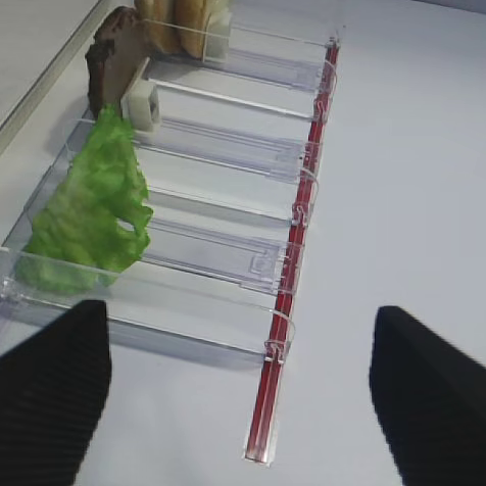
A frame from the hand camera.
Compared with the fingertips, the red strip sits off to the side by 1.5 cm to the right.
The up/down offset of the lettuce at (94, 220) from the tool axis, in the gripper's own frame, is 3.2 cm down.
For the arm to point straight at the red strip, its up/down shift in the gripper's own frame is 12.0 cm down.
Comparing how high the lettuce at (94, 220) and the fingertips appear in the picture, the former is higher.
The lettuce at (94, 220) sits 18.3 cm from the gripper's fingertips.
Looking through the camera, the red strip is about 29.3 cm away.
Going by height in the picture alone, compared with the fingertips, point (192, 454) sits lower.
